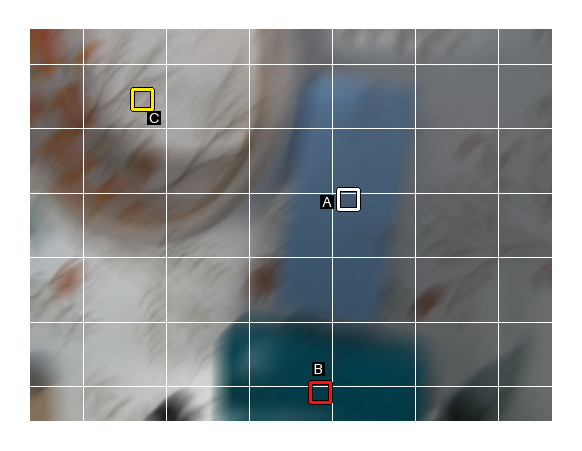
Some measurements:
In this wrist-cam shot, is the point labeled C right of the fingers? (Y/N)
N
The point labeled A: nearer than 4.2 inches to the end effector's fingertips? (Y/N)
Y
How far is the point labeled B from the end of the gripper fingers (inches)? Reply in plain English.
About 0.2 inches.
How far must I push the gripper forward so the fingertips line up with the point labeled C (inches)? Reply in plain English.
Estimated 2.3 inches.
